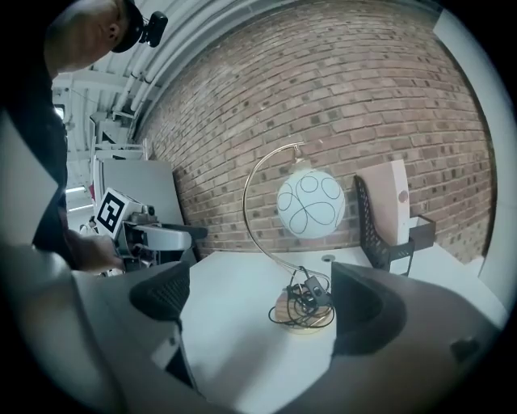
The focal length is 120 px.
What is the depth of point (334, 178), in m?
0.449
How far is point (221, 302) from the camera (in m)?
0.351
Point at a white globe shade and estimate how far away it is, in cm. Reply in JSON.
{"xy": [309, 199], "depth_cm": 17.6}
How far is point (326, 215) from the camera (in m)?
0.174
